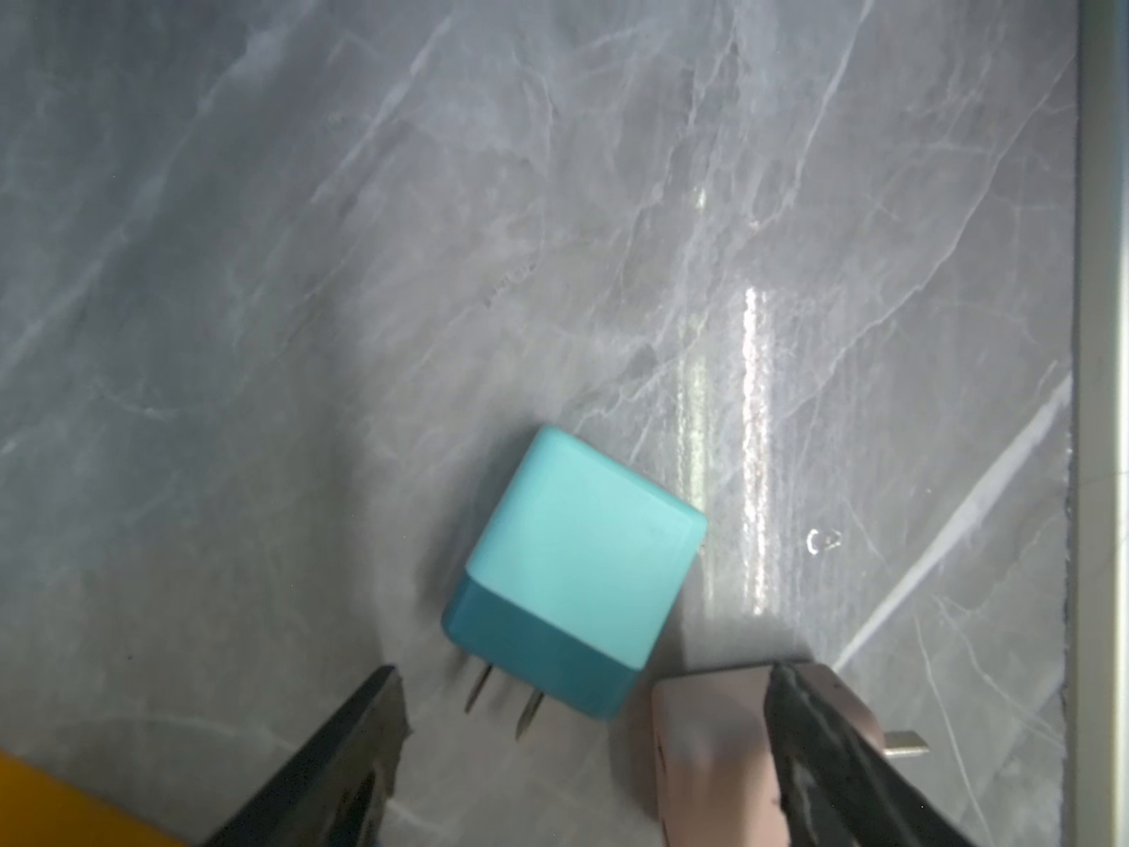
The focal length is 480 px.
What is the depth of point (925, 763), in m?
0.127
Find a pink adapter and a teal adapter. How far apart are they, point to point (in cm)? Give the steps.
Pink adapter: pixel (711, 747), depth ≈ 9.9 cm
Teal adapter: pixel (576, 571), depth ≈ 9.6 cm
Gap in the image plane ≈ 4.5 cm
Depth gap = 9.9 - 9.6 = 0.3 cm
Straight-line distance = √(gap in the image plane² + depth gap²) = √(4.5² + 0.3²) = 4.5 cm
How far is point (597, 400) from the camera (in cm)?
11.9
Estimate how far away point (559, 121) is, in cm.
11.6
